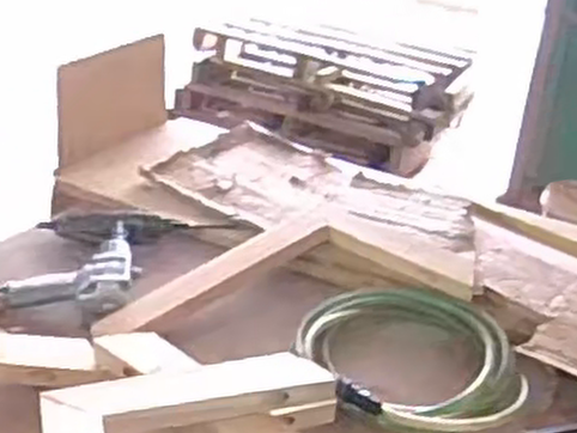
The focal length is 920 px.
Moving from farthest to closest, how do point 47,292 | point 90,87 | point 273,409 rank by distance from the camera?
point 90,87 → point 47,292 → point 273,409

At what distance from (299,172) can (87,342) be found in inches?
24.74

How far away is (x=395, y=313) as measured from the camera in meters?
1.24

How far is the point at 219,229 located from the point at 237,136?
337 millimetres

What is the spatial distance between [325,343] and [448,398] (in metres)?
0.18

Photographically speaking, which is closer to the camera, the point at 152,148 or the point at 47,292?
the point at 47,292

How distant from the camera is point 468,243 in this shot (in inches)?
57.11

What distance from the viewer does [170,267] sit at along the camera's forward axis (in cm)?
133.5

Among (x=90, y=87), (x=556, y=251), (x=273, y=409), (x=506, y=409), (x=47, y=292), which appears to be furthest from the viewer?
(x=90, y=87)

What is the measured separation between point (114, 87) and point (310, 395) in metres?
0.89

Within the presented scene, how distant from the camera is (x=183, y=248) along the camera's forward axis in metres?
1.41

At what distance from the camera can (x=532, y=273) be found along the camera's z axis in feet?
4.50

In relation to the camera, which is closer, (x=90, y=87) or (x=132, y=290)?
(x=132, y=290)

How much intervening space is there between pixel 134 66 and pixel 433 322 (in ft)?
2.68

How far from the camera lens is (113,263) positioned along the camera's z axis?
1286mm

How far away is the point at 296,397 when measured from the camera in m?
1.01

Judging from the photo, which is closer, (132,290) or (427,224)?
(132,290)

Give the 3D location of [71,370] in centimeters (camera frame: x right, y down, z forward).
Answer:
(-25.1, 17.8, 106.5)

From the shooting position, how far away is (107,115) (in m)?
1.71

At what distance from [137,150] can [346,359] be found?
2.222 feet

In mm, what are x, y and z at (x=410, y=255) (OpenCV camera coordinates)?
(183, 59, 1377)

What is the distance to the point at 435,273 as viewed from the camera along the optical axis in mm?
1340

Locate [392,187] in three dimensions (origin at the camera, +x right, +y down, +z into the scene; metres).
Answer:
(0.182, -0.052, 1.613)
